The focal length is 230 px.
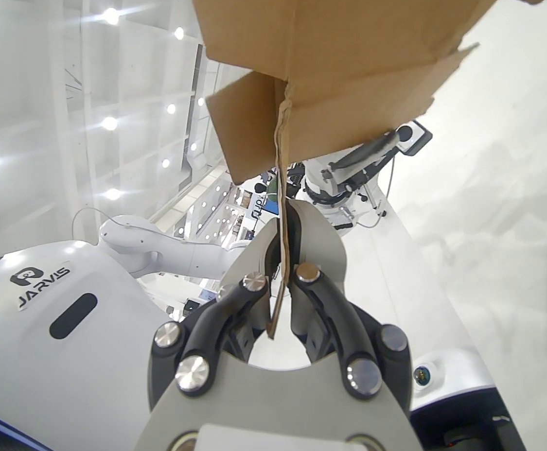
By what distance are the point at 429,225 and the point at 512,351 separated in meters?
0.211

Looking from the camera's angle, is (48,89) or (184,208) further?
(184,208)

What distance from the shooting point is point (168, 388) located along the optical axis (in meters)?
0.058

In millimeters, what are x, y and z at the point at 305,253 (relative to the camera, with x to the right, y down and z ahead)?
(14, 12, 101)

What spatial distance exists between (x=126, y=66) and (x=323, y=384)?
18.325 feet

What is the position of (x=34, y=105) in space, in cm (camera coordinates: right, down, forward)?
(-357.4, -179.0, 318.1)

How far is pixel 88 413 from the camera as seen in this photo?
10.30 inches

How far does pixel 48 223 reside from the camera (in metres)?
3.737

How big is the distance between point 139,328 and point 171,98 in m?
6.007

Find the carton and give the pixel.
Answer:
(346, 33)

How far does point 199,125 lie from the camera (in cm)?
617.4

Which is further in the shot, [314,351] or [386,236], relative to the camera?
[386,236]

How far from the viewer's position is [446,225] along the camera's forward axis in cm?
35.2

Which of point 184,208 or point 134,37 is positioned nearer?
point 134,37

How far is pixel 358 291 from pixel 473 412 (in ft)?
4.277

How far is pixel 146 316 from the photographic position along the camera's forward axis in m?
0.375

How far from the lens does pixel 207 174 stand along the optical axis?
23.186 feet

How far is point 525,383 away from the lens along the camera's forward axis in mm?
192
